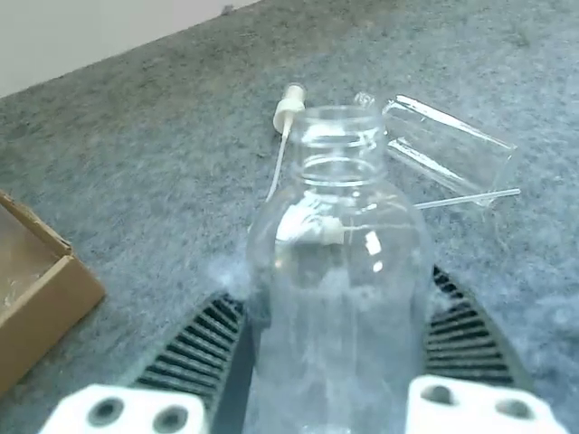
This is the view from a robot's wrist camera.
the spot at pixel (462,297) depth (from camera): 105 mm
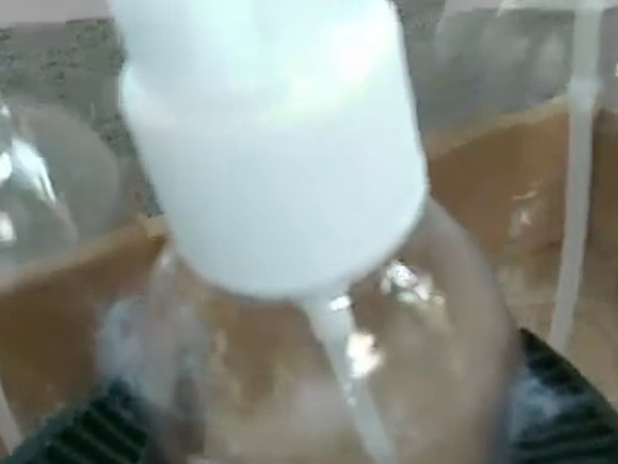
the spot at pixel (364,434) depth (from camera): 92 mm
